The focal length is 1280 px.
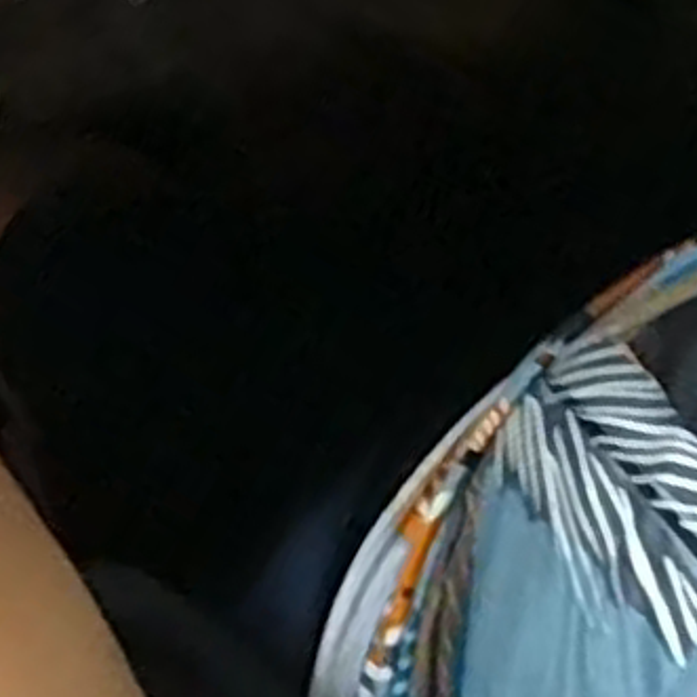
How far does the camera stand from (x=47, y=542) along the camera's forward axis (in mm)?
267

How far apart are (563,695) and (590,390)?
0.084 meters

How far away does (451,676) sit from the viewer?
0.359 m

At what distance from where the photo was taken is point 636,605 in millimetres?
324

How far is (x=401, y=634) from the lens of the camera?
1.265ft

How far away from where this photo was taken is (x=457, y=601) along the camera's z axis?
0.371 meters

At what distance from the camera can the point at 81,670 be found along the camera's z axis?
25.7 cm

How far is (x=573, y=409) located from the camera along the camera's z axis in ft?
1.206

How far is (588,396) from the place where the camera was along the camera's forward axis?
14.41 inches

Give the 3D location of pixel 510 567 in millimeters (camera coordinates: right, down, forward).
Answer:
(44, 58, 357)

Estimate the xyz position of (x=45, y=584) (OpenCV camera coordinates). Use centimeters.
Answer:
(-5.9, 4.5, 25.9)

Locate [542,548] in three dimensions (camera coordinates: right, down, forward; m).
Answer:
(0.051, 0.052, 0.350)

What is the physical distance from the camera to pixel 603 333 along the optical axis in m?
0.385
